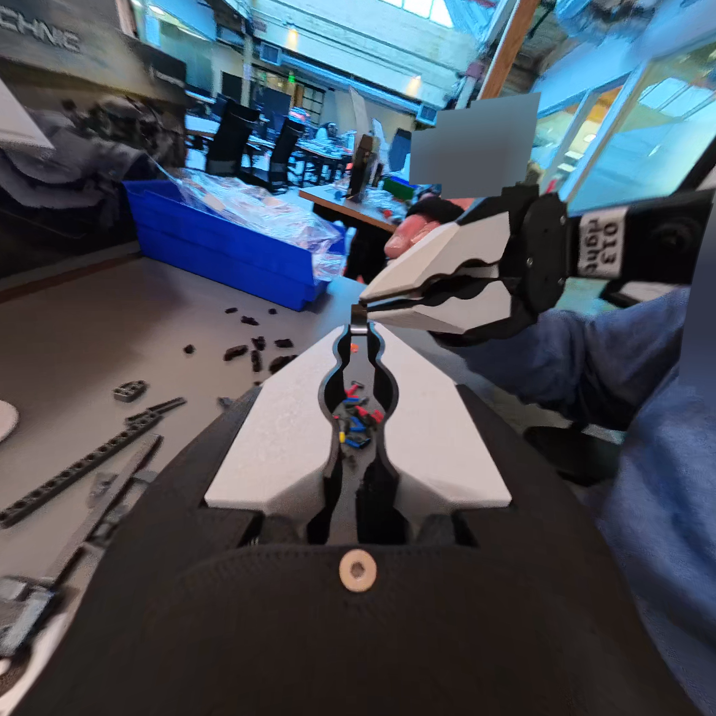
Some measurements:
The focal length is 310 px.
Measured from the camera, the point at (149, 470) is 21.9 cm away.
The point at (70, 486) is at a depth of 20.5 cm.
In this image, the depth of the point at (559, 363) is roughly 37.6 cm.
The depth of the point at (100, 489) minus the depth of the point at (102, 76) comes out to -17.7 cm.
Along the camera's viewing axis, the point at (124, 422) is 25.1 cm out.
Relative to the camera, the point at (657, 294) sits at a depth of 51.0 cm.
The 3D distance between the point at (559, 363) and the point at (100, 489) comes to 46.0 cm.
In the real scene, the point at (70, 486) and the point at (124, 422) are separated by 5.6 cm, point to point.
